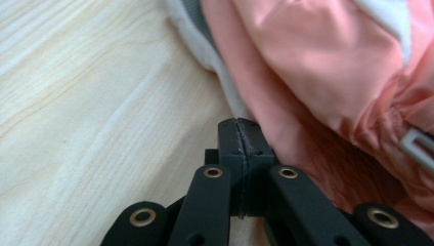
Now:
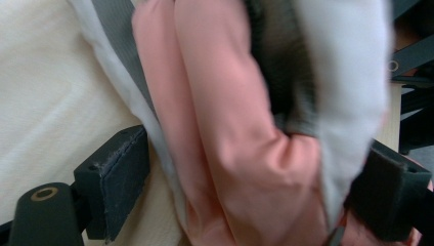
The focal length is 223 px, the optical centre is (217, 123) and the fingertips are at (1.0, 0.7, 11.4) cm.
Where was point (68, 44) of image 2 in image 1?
[157, 31]
